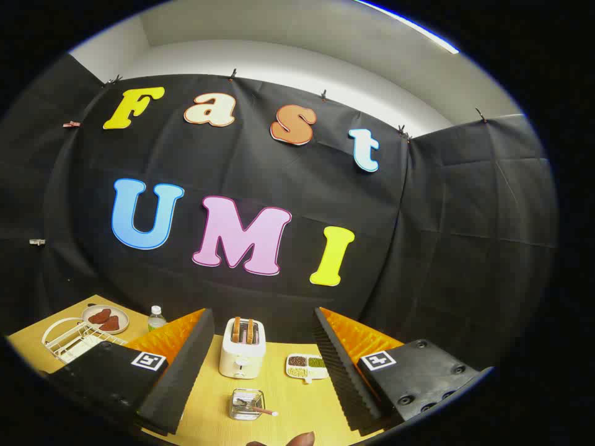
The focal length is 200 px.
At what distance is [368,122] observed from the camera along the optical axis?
0.961 m

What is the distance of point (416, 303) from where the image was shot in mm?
767

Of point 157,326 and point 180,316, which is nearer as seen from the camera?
point 157,326

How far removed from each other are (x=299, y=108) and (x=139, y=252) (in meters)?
1.029

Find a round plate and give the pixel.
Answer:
(105,319)

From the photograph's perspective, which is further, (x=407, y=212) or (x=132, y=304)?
(x=407, y=212)

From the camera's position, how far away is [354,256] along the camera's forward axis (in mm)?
899

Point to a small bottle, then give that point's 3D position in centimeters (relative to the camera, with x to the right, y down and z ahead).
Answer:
[156, 318], at (-39.5, 31.6, 41.7)

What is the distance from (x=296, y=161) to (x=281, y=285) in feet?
1.958

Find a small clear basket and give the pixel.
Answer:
(246,404)

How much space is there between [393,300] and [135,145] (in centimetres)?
147.7

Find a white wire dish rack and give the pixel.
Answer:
(69, 338)

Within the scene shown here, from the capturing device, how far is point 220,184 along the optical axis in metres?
0.731

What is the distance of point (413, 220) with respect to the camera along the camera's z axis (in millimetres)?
936

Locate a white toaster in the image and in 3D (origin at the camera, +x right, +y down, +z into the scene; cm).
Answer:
[242, 356], at (-12.4, 38.9, 39.5)

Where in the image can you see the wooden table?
(293,406)

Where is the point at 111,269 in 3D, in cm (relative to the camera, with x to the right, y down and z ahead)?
(-77.9, 22.5, 57.1)

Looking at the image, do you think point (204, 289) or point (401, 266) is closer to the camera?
point (204, 289)

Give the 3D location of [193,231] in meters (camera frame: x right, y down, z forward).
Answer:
(-0.392, 0.037, 0.694)

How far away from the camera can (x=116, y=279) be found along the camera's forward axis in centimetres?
57.6

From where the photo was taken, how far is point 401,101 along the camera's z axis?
1.081 meters

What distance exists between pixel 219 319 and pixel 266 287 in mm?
263

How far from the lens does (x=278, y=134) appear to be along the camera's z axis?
0.809m
